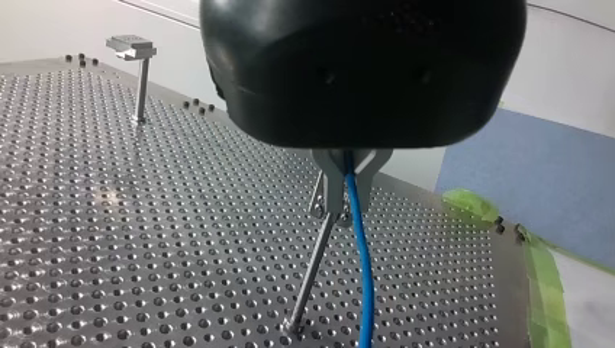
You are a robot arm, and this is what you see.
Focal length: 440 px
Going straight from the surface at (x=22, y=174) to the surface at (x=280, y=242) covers 26 centimetres.
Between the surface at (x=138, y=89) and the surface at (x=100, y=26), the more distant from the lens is the surface at (x=100, y=26).
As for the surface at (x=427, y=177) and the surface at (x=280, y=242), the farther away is the surface at (x=427, y=177).
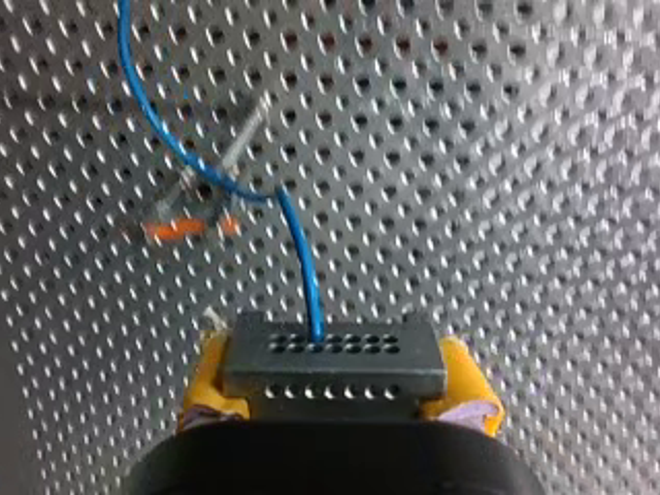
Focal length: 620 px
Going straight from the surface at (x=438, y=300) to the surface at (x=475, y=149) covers 10 centimetres.
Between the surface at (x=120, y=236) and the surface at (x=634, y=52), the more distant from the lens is the surface at (x=120, y=236).
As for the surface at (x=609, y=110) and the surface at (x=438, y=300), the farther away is the surface at (x=438, y=300).
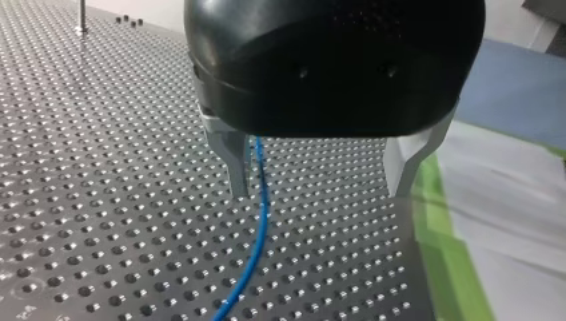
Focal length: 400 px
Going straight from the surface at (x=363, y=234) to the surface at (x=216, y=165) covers 16 centimetres.
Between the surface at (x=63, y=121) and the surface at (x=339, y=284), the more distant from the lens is the surface at (x=63, y=121).
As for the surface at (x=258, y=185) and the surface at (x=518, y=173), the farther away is the surface at (x=518, y=173).
